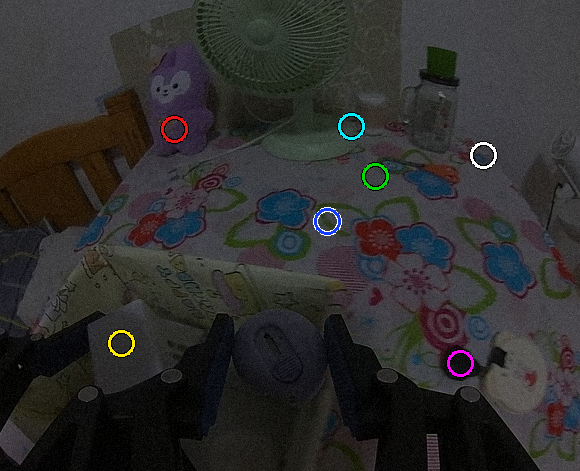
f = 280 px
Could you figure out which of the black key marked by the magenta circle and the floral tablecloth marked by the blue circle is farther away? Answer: the floral tablecloth
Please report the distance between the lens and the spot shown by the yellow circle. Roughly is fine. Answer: about 11cm
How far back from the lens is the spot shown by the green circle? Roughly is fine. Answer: about 40cm
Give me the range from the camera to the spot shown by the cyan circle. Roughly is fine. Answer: about 48cm
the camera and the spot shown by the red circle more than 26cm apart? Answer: yep
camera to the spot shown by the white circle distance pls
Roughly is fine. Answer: about 44cm
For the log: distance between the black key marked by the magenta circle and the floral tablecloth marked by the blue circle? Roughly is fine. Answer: about 21cm
